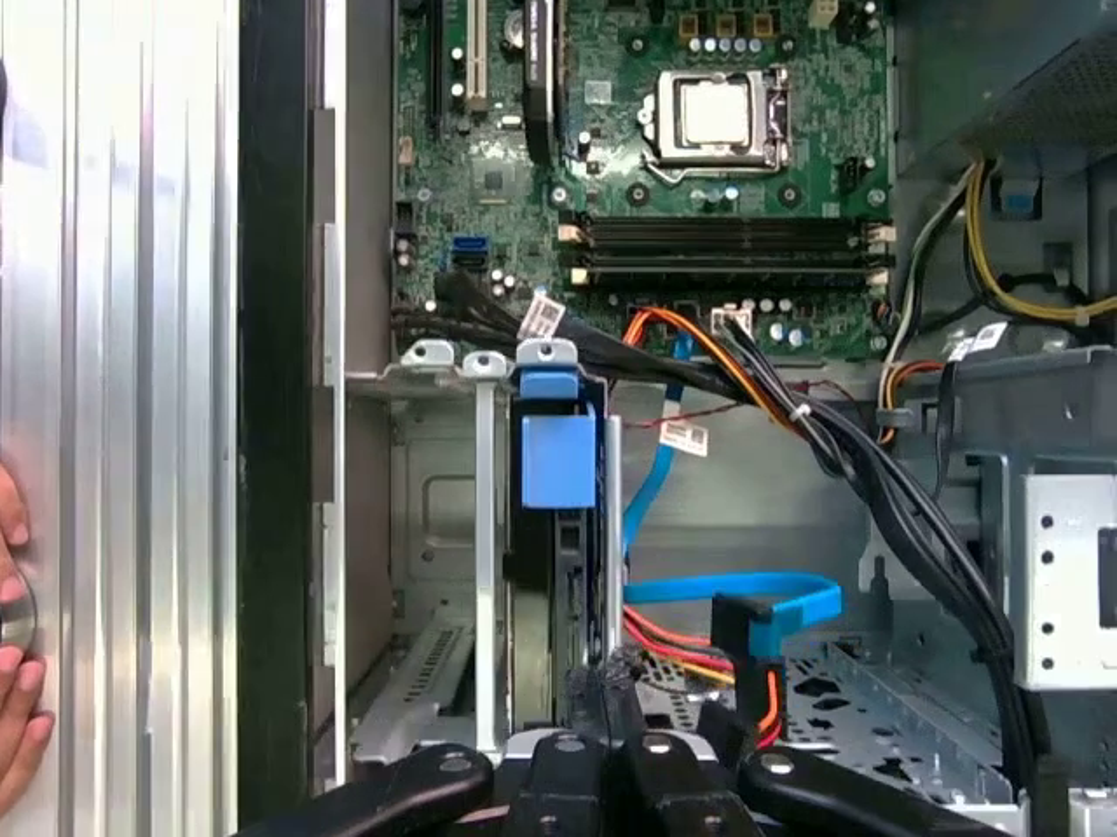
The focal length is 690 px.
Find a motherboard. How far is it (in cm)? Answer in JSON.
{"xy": [611, 156], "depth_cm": 33.9}
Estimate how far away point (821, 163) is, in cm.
33.9
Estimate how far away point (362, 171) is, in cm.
29.2
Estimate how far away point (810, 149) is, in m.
0.339
